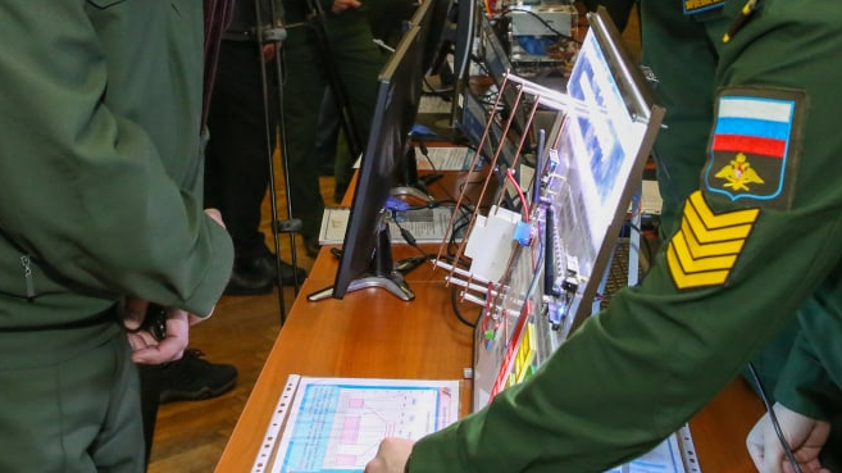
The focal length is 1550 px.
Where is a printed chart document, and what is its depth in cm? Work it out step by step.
Position in the image: (353, 426)
Edges: (274, 453), (456, 386)
Apparent span = √((456 - 274)² + (453 - 386)²) = 194 px
Actual span ≈ 24.6 cm
Distance from the camera = focal length × actual span / apparent span = 1550 × 24.6 / 194 = 196.5 cm
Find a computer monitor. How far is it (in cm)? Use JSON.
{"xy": [382, 167], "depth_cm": 227.3}
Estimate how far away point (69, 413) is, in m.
1.794
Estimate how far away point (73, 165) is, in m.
1.632
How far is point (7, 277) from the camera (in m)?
1.723
